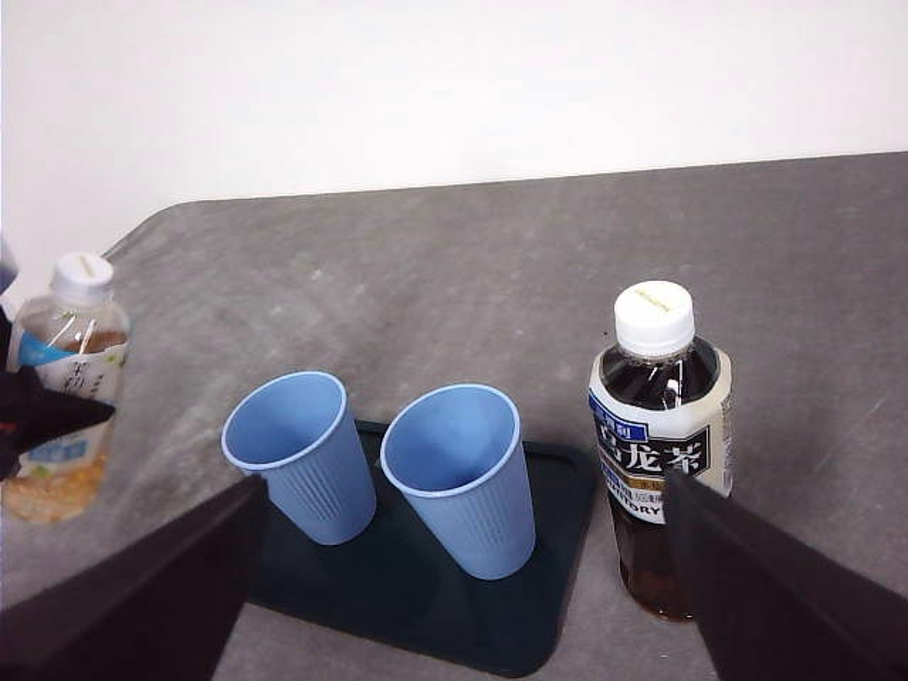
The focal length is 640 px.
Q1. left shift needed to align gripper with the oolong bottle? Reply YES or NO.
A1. NO

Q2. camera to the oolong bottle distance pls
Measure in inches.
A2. approx. 10.5 inches

